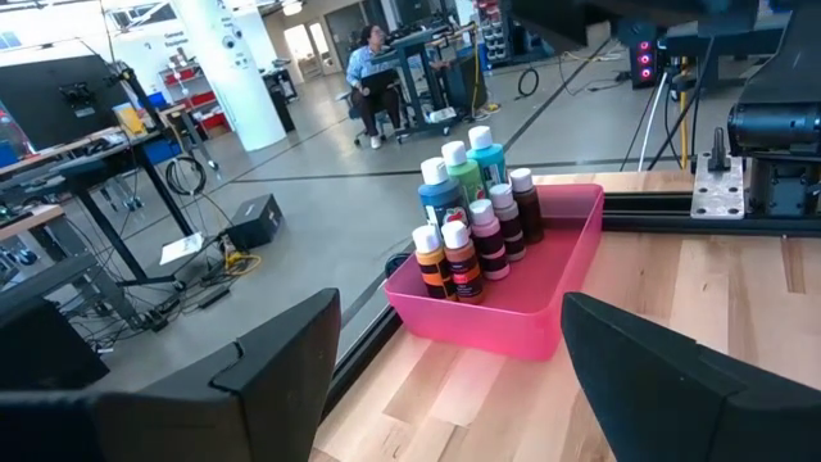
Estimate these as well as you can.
To be in line with the white cap near x=454, y=230, the fingertips should slide 3.3 centimeters to the right.
To aim the arm at the pink tray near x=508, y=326, jog it 7.5 centimeters to the right and 15.1 centimeters down.
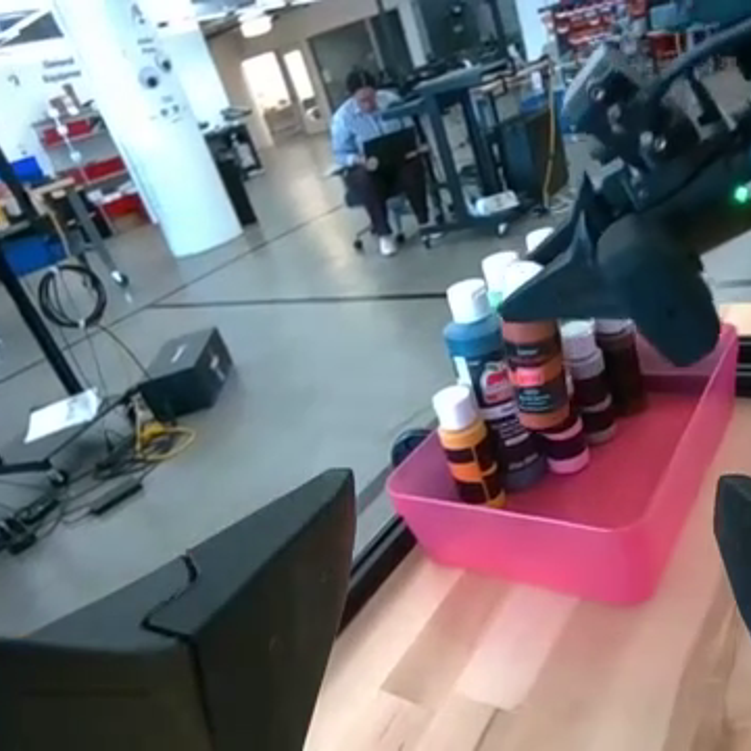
To be in line with the bottle near x=472, y=332, the fingertips should slide 1.4 centimeters to the left.
To aim the arm at the pink tray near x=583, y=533, jog it 4.9 centimeters to the right and 15.2 centimeters down.
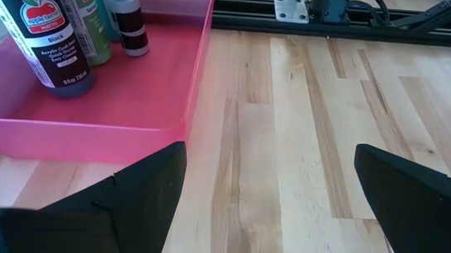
To be in line with the pink tray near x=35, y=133, the fingertips should slide 17.2 centimeters to the left.
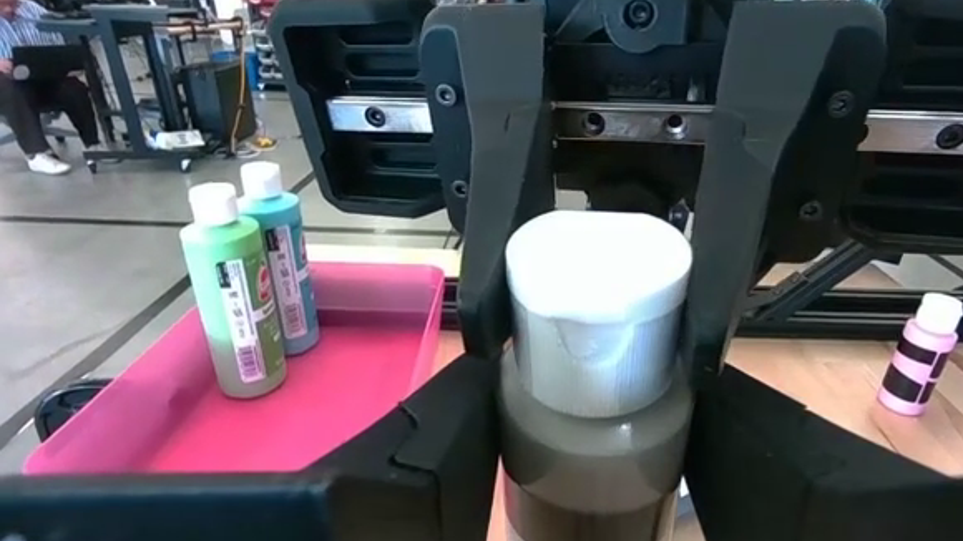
To be in line with the cap near x=211, y=196, the fingertips should slide 22.9 centimeters to the left.
